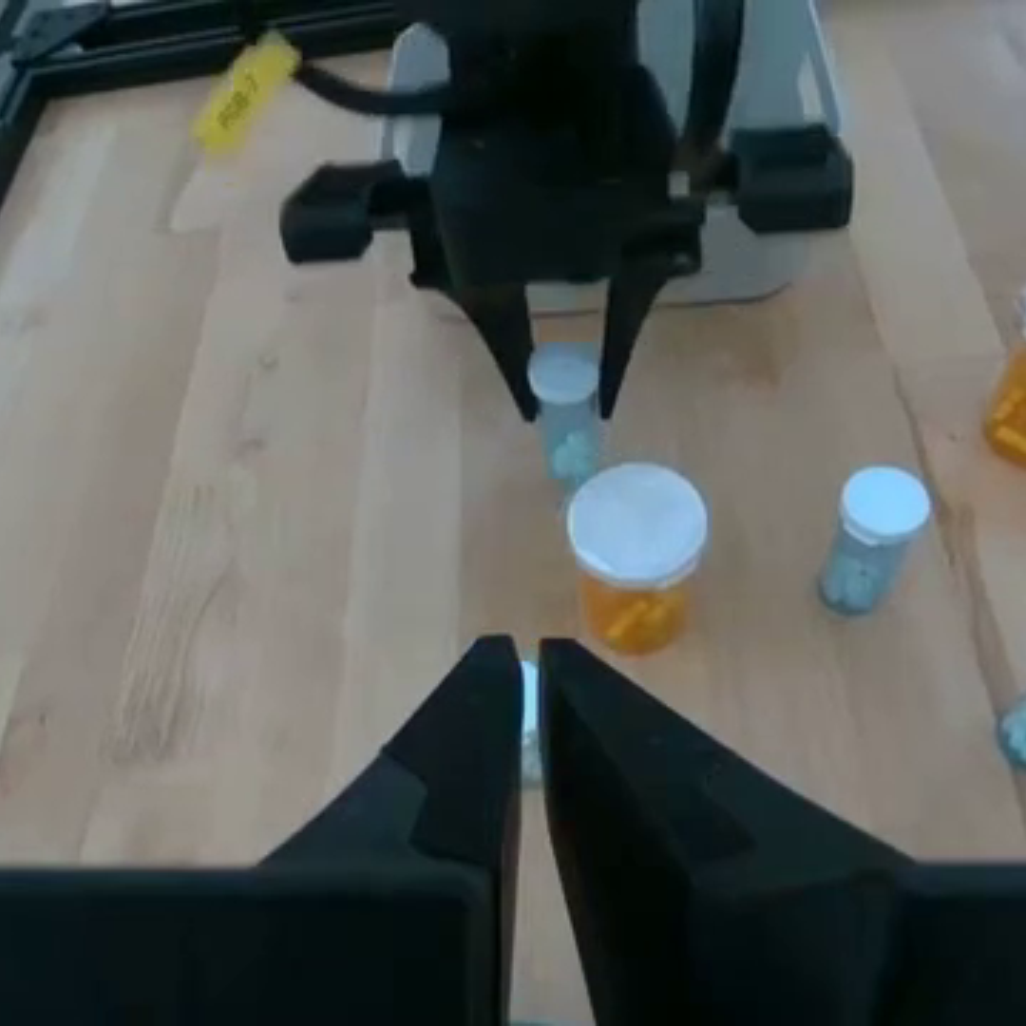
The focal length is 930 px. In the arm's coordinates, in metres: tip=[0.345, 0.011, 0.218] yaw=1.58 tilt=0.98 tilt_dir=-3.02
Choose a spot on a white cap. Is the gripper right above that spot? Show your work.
White cap: at (639, 525)
Spot straight below the gripper: (597, 992)
Gap right in the picture ≈ 0.028 m
Gap up in the picture ≈ 0.126 m
Picture right, in the arm's axes = (cos(yaw), sin(yaw)) = (cos(1.58), sin(1.58)) = (-0.009, 1.000)
Picture up, in the arm's axes = (-sin(yaw), cos(yaw)) = (-1.000, -0.009)
Move = gap right × picture right + gap up × picture up = 0.028 × (-0.009, 1.000) + 0.126 × (-1.000, -0.009) = (-0.126, 0.027) m
Target = tip + move = (0.345, 0.011) + (-0.126, 0.027) = (0.219, 0.038) m
Length of the move = √((-0.126)² + 0.027²) = 0.129 m
Lined up (within 0.02 m)? 0.129 ≥ 0.02, so no
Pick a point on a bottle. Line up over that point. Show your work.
Bottle: at (884, 508)
Spot straight below the gripper: (597, 992)
Gap right in the picture ≈ 0.106 m
Gap up in the picture ≈ 0.126 m
Picture right, in the arm's axes = (cos(yaw), sin(yaw)) = (cos(1.58), sin(1.58)) = (-0.009, 1.000)
Picture up, in the arm's axes = (-sin(yaw), cos(yaw)) = (-1.000, -0.009)
Move = gap right × picture right + gap up × picture up = 0.106 × (-0.009, 1.000) + 0.126 × (-1.000, -0.009) = (-0.127, 0.105) m
Target = tip + move = (0.345, 0.011) + (-0.127, 0.105) = (0.218, 0.116) m
Length of the move = √((-0.127)² + 0.105²) = 0.165 m
Lined up already (within 0.02 m)? 0.165 ≥ 0.02, so no
